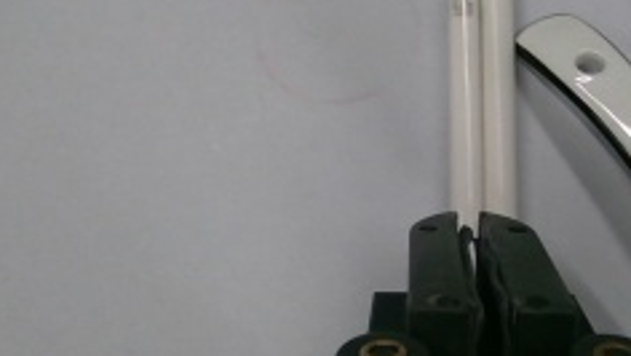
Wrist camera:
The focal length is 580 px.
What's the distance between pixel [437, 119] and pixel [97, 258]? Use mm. 79
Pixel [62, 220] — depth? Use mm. 136
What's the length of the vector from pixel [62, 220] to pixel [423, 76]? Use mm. 86
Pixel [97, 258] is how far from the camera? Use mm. 131
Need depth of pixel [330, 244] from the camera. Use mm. 123
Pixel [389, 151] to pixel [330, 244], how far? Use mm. 25
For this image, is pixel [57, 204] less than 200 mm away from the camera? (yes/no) yes
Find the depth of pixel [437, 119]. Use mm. 128
